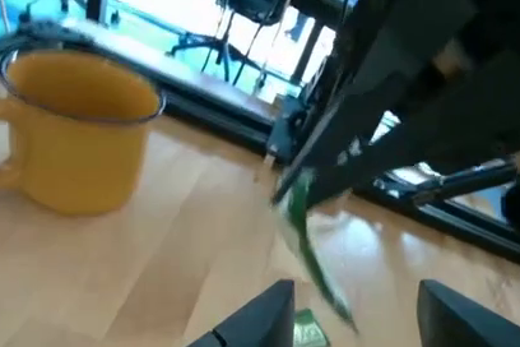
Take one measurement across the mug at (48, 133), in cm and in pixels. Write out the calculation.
Actual size: about 12.3 cm
Edge pixels: (27, 194), (77, 51)
Size in the image = sqrt((77 - 27)^2 + (194 - 51)^2) = 151 px
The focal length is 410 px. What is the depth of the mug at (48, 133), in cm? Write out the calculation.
Distance = focal length * actual size / size in the image = 410 * 12.3 / 151 = 33.4 cm
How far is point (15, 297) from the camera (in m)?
0.267
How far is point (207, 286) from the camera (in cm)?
34.0
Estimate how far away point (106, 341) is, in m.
0.271
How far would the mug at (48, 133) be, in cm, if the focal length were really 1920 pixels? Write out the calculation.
Distance = focal length * actual size / size in the image = 1920 * 12.3 / 151 = 156.4 cm
